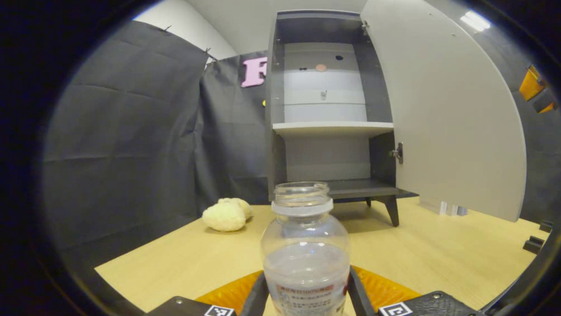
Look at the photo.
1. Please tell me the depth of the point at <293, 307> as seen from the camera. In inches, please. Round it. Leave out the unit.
3
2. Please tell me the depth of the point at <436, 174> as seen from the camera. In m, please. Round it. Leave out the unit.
0.26
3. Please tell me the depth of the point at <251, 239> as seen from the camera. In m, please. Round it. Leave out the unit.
0.47
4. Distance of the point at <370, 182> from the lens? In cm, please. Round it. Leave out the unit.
56
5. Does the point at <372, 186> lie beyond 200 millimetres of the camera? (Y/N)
Y.
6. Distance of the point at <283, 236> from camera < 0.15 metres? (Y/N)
Y.
